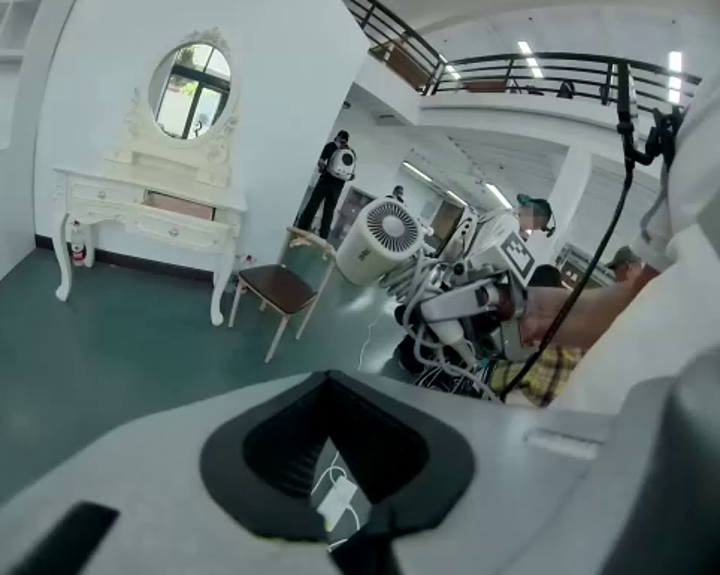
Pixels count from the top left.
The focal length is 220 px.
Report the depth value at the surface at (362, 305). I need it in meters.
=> approximately 2.57 metres
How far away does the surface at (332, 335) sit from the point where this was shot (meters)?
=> approximately 1.85 metres
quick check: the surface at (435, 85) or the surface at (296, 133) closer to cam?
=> the surface at (296, 133)
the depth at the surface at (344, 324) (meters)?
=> approximately 2.06 metres
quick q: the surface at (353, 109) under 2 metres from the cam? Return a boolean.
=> false
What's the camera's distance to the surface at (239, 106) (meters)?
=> approximately 0.97 metres
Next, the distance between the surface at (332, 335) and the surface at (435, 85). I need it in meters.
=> approximately 4.12 metres
